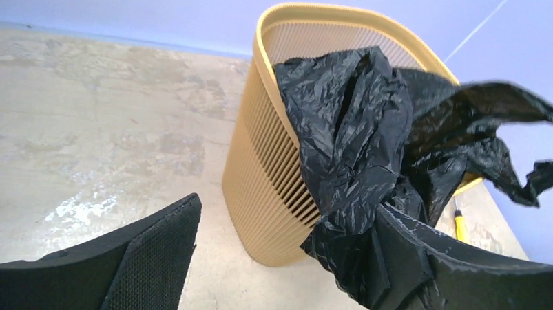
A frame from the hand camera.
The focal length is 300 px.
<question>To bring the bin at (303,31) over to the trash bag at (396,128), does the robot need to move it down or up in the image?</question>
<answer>down</answer>
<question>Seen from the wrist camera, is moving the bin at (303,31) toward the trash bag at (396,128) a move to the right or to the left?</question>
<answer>right</answer>
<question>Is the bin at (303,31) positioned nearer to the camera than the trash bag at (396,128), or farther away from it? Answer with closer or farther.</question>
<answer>farther</answer>
